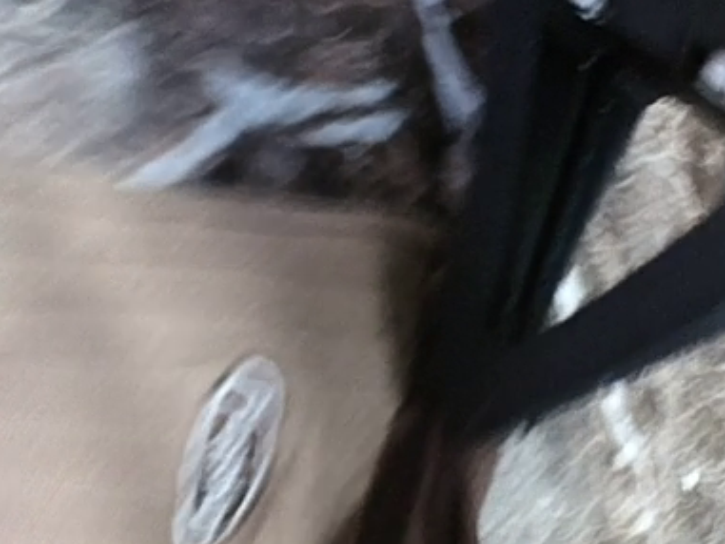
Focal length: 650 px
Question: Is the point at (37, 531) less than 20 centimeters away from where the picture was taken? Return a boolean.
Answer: true

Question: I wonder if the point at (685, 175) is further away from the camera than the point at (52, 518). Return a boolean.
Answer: true

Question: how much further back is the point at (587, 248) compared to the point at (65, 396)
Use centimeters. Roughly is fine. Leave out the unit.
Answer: 5

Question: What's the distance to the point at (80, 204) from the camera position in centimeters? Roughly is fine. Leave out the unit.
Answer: 8

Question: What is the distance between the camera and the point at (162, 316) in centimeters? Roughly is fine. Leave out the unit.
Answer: 9

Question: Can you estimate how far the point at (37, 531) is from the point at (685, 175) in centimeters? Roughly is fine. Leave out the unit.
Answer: 15

